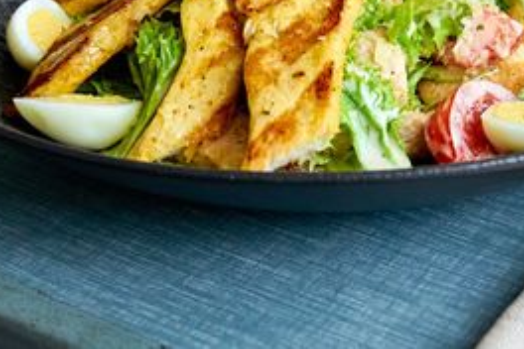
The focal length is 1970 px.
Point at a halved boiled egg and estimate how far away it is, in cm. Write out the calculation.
Pixel: (80, 117)
Endpoints: (16, 110), (133, 119)
Span in pixels = sqrt((133 - 16)^2 + (119 - 110)^2) = 117 px
Actual span: about 3.4 cm
Depth = focal length * actual span / span in pixels = 1970 * 3.4 / 117 = 57.2 cm
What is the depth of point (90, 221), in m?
0.566
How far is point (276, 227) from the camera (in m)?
0.562
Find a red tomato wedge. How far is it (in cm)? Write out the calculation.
Pixel: (463, 121)
Endpoints: (437, 161), (493, 82)
Span in pixels = sqrt((493 - 437)^2 + (161 - 82)^2) = 97 px
Actual span: about 2.8 cm
Depth = focal length * actual span / span in pixels = 1970 * 2.8 / 97 = 56.9 cm
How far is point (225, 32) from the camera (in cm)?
57.3
